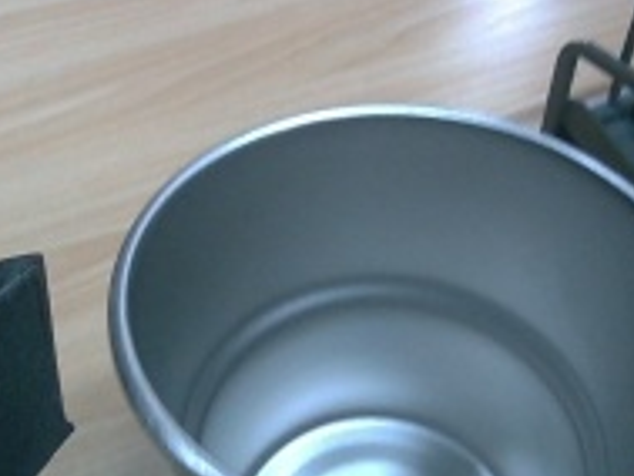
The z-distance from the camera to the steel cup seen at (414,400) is 15.5 cm.
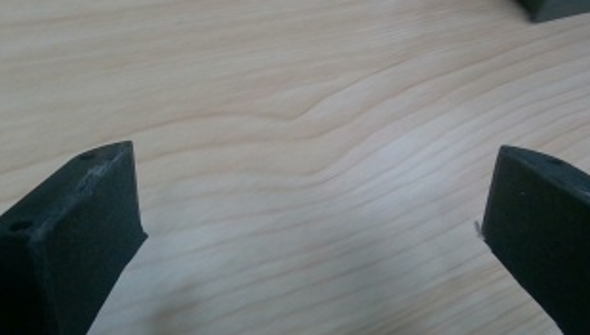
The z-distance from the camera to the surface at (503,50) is 18.9 cm.
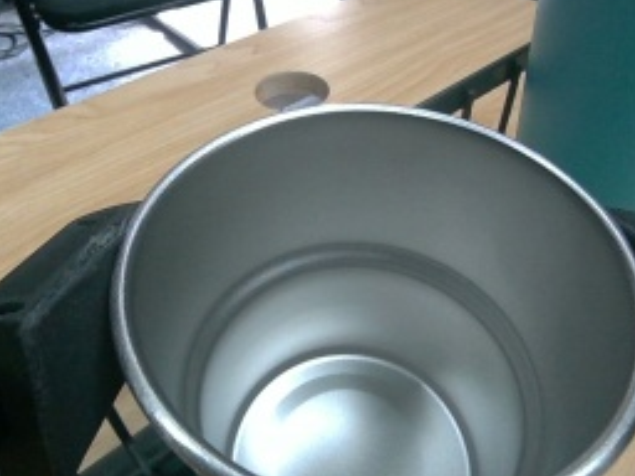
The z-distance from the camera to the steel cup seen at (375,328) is 12.4 cm.
